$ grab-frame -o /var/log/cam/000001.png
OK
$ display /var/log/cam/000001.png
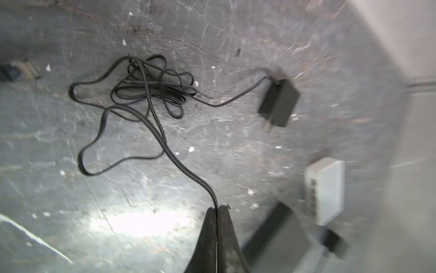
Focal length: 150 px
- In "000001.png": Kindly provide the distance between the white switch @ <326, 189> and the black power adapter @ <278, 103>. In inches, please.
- 7.6 inches
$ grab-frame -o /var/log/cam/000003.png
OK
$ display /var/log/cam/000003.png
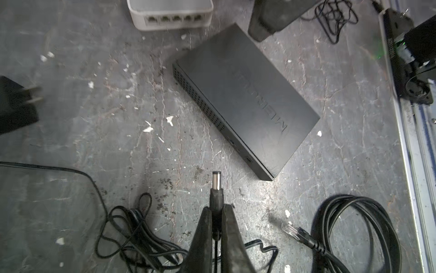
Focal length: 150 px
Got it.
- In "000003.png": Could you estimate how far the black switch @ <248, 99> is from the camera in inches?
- 6.9 inches
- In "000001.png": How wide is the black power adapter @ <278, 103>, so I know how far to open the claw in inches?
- 1.7 inches
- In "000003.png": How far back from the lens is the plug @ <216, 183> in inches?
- 3.6 inches
